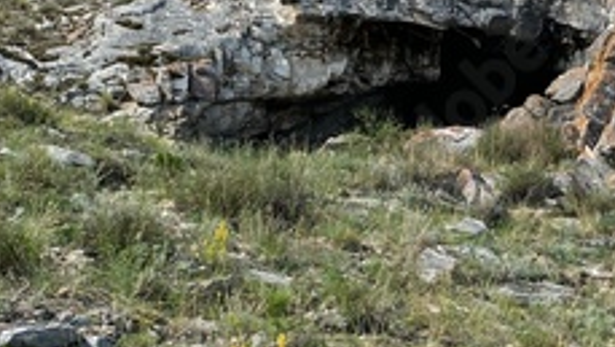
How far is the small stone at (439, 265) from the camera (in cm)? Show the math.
Endpoints: (417, 264), (456, 264)
True span ≈ 27.7 cm
Apparent span = 456 − 417 = 39 px
Focal length ≈ 820 px
Distance from the camera = focal length × true span ÷ apparent span = 820 × 27.7 ÷ 39 = 582.4 cm
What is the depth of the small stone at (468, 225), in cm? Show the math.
Endpoints: (446, 224), (486, 232)
True span ≈ 33.5 cm
Apparent span = √((486 − 446)² + (232 − 224)²) = 41 px
Distance from the camera = focal length × true span ÷ apparent span = 820 × 33.5 ÷ 41 = 670.0 cm
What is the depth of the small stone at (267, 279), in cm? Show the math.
Endpoints: (246, 273), (292, 283)
True span ≈ 27.9 cm
Apparent span = √((292 − 246)² + (283 − 273)²) = 47 px
Distance from the camera = focal length × true span ÷ apparent span = 820 × 27.9 ÷ 47 = 486.8 cm
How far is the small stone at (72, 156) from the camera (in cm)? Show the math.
Endpoints: (44, 151), (94, 163)
True span ≈ 40.1 cm
Apparent span = √((94 − 44)² + (163 − 151)²) = 51 px
Distance from the camera = focal length × true span ÷ apparent span = 820 × 40.1 ÷ 51 = 644.7 cm
